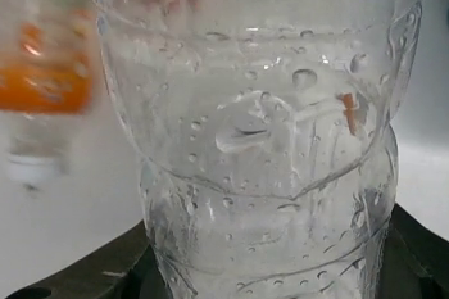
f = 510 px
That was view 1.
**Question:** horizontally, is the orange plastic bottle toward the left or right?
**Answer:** Left.

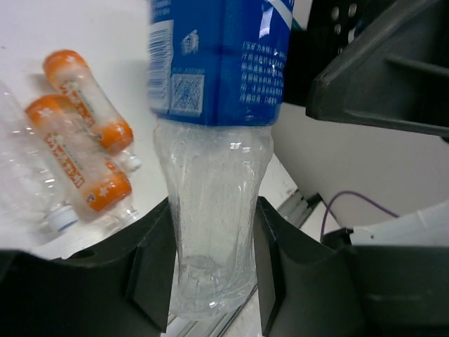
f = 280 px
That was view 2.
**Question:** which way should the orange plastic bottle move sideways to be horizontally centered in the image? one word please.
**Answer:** Right.

